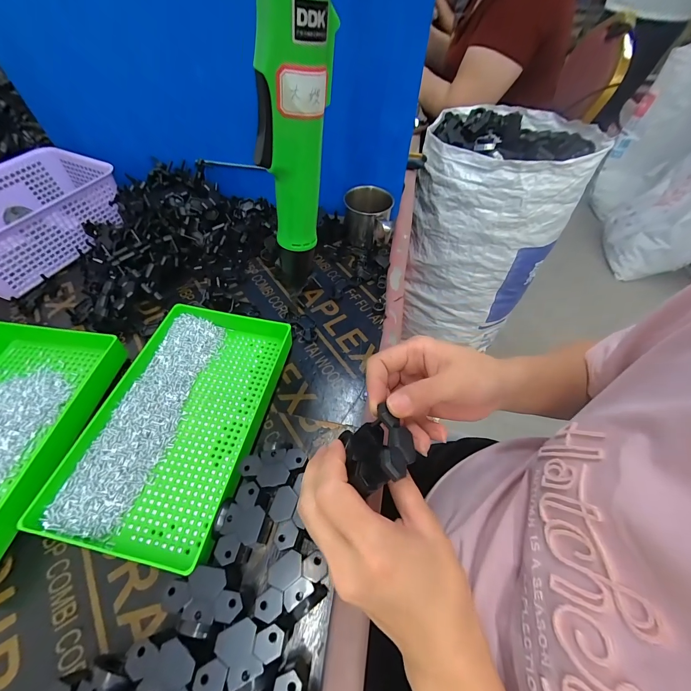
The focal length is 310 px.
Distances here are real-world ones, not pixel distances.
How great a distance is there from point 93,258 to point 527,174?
72.9 cm

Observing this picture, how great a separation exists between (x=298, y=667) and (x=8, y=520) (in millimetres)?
276

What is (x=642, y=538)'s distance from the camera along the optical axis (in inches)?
6.70

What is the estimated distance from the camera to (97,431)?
0.300 metres

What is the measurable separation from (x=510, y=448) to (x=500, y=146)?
635mm

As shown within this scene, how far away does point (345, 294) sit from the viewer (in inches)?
17.76

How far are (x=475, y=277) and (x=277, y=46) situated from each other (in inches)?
27.20

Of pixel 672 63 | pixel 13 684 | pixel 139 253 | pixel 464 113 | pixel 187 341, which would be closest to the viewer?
pixel 13 684

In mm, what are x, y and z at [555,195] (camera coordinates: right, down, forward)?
(413, -296, 617)

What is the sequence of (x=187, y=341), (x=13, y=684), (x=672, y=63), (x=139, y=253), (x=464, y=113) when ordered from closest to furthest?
(x=13, y=684) → (x=187, y=341) → (x=139, y=253) → (x=464, y=113) → (x=672, y=63)

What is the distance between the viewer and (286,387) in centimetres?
36.4

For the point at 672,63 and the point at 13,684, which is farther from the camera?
the point at 672,63

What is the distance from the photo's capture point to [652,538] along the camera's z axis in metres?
0.166

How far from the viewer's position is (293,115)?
18.7 cm

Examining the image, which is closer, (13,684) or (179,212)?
(13,684)

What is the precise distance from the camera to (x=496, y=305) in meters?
0.820

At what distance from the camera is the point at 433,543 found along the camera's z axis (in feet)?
0.627

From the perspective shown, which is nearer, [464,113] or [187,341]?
[187,341]

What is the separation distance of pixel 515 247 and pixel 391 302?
1.417 feet

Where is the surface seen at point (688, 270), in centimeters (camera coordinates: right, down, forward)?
(156.3, -34.0, 143.1)

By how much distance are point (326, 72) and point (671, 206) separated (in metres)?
1.973

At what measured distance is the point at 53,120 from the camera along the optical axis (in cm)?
50.0

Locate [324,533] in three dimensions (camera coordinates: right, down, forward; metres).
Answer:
(-0.013, 0.111, 0.185)
